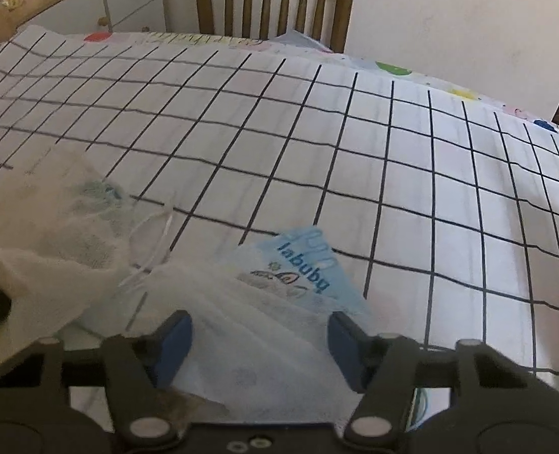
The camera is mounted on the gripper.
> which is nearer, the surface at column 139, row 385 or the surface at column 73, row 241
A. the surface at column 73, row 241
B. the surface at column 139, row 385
B
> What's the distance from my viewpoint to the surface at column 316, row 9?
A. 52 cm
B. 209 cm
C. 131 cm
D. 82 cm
D
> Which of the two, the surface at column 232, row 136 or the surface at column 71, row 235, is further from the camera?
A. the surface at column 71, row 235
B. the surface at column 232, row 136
B
